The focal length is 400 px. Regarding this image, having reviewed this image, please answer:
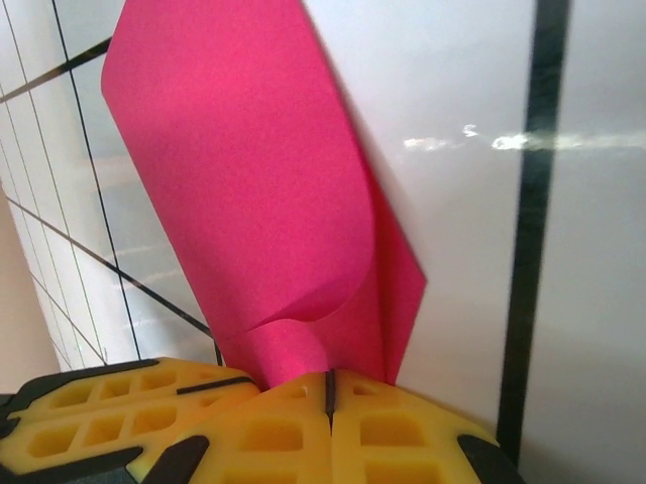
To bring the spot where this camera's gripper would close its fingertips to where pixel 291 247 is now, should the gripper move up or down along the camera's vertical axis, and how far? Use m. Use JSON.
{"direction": "up", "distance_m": 0.034}

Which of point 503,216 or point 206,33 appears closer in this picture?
point 503,216

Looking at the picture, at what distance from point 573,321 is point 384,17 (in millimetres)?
52

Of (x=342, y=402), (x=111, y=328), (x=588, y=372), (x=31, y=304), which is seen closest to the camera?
(x=588, y=372)

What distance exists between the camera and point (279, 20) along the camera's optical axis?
0.249 ft

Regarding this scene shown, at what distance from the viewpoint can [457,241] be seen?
0.063m

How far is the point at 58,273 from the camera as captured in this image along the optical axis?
0.360m

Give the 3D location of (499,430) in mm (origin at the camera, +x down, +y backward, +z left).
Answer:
(31, -66, -30)

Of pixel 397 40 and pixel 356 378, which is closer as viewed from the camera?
pixel 397 40

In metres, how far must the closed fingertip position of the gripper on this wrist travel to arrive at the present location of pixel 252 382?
0.035

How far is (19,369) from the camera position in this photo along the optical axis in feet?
1.872

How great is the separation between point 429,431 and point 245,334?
0.069 m

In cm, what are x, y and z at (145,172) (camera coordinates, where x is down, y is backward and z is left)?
(-2.7, -14.4, 6.4)

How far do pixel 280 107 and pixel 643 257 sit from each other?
66 millimetres

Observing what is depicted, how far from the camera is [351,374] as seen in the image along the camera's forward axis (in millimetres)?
85

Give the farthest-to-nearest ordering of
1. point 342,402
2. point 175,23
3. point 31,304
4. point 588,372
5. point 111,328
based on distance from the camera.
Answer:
point 31,304 → point 111,328 → point 175,23 → point 342,402 → point 588,372

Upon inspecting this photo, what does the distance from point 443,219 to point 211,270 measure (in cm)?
8.4

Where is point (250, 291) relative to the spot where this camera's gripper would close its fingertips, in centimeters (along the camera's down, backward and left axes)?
(-2.2, -1.9, 2.2)

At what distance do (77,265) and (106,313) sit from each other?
0.055 metres

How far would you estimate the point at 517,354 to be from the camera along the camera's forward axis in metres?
0.060

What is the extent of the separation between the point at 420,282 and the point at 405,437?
0.092 feet

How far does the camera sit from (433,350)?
72 mm

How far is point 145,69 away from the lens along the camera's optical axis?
0.120 metres

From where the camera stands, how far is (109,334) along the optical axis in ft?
0.884

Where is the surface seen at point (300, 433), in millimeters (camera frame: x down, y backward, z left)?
(33, -70, 4)

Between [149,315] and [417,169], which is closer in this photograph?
[417,169]

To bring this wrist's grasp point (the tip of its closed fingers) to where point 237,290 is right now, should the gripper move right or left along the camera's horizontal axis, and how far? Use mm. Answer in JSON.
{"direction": "left", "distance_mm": 27}
